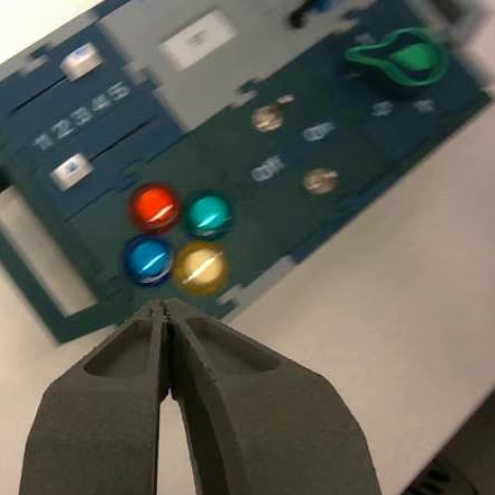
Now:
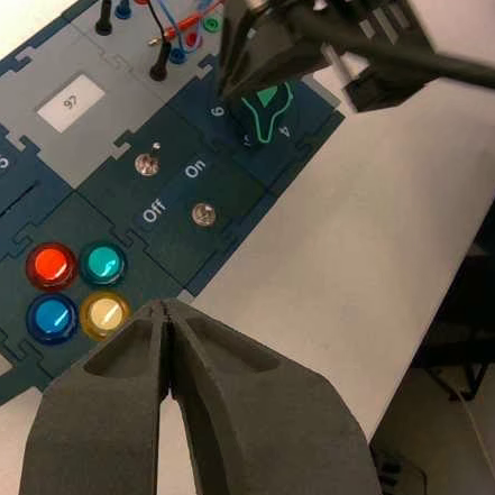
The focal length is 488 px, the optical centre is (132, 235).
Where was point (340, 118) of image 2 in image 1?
[485, 100]
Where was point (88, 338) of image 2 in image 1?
[177, 288]
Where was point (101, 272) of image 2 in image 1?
[205, 222]
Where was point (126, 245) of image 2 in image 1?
[234, 199]
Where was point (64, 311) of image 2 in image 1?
[160, 255]
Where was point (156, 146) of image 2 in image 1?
[281, 100]
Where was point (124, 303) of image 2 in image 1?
[222, 258]
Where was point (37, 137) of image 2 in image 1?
[158, 71]
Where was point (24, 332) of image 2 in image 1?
[117, 269]
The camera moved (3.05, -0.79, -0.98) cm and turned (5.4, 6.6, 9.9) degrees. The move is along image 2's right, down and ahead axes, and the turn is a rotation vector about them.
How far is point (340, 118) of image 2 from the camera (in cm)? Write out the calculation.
In image 1: (485, 100)
Lens distortion: too large to triangulate
Depth: about 39.4 cm
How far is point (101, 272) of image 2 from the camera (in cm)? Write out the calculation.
In image 1: (205, 222)
Lens distortion: small
Corrected for the turn = (205, 222) rotated by (-5.4, -6.6, -9.9) degrees = (149, 260)
Parallax in x = 149 - 101 = 48 px
Pixels from centre = 149 - 132 = 17 px
Depth = (focal length * move right - pixels from centre * move ahead) / parallax = (488 * 3.05 - 17 * (-0.98)) / 48 = (1488.4 - (-16.66)) / 48 = 1505.06 / 48 = 31.4 cm
